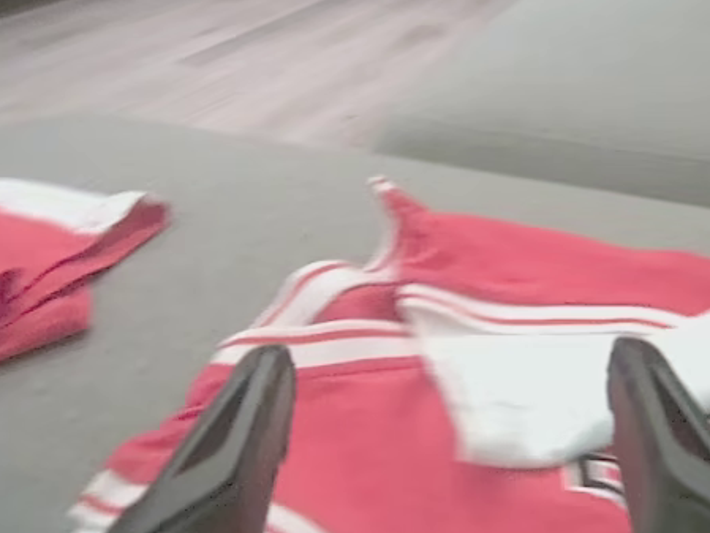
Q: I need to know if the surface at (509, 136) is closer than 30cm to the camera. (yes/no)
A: No.
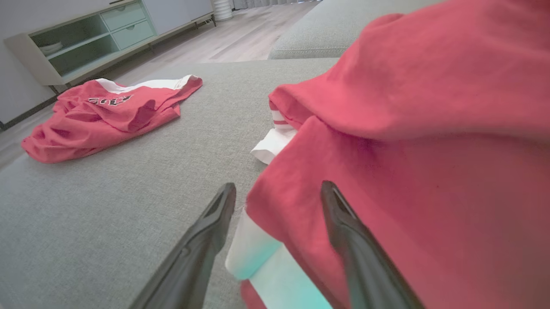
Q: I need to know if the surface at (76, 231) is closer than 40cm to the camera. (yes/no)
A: Yes.
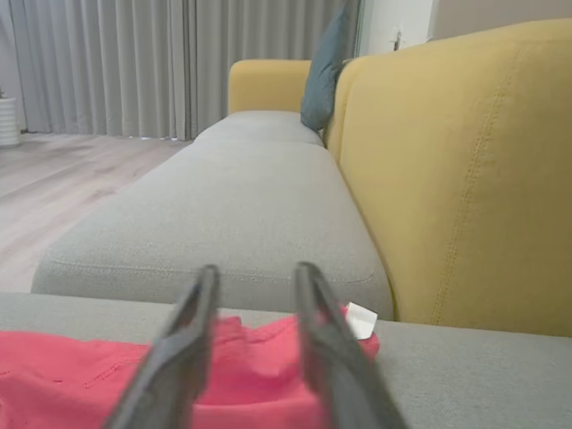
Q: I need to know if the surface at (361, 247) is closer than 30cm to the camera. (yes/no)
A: No.
